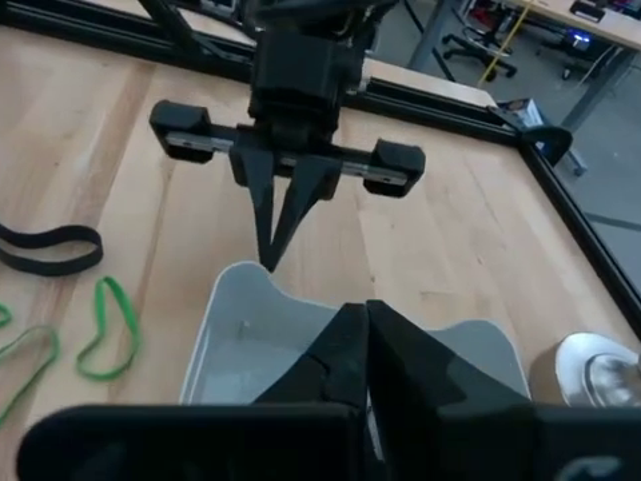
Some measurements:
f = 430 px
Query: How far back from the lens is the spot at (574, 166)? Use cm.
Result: 269.2 cm
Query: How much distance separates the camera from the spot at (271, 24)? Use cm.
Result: 24.8 cm
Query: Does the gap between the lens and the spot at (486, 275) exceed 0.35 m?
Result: Yes
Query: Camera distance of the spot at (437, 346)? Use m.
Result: 0.076 m
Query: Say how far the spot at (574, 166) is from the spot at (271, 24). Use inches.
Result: 116.4 in
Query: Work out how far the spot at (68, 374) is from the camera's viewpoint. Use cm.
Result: 25.9 cm
